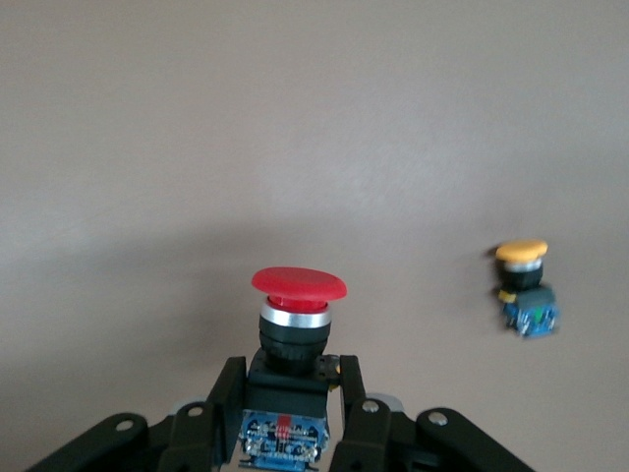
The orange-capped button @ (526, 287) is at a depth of 0.318m.
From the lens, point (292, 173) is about 0.327m away.
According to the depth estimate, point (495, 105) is 0.328m from the camera.
